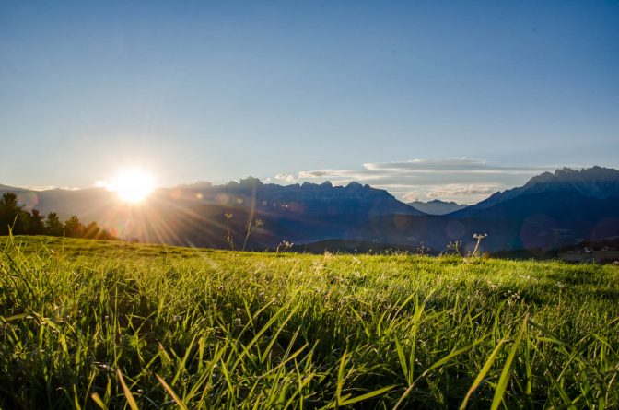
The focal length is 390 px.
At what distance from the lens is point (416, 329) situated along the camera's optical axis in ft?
9.14

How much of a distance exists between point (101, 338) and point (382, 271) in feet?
19.4

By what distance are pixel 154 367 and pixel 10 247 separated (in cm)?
420

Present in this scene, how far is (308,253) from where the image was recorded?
1648 cm

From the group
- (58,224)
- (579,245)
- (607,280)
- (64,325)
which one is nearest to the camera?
(64,325)

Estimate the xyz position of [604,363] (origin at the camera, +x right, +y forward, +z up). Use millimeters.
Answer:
(1963, 2586, -1053)

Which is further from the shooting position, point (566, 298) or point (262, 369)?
point (566, 298)

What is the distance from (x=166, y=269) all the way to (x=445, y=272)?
645 centimetres

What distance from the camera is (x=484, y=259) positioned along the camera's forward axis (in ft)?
45.0

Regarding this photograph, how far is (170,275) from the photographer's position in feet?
18.5

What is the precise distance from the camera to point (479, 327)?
10.6ft

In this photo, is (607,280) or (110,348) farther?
(607,280)

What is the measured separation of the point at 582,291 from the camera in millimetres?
6984

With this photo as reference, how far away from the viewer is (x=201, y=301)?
3.94 metres

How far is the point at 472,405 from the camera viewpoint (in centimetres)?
219

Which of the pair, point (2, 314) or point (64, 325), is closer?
point (64, 325)

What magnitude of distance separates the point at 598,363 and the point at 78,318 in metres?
3.87

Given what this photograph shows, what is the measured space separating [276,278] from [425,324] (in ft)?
7.28

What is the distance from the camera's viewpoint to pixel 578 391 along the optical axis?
2.42 m

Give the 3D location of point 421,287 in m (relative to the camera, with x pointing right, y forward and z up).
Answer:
(1.59, 5.54, -1.18)

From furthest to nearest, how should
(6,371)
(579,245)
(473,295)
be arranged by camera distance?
(579,245), (473,295), (6,371)

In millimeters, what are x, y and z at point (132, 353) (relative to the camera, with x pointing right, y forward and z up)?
(-1215, 2664, -1016)

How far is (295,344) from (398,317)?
106cm
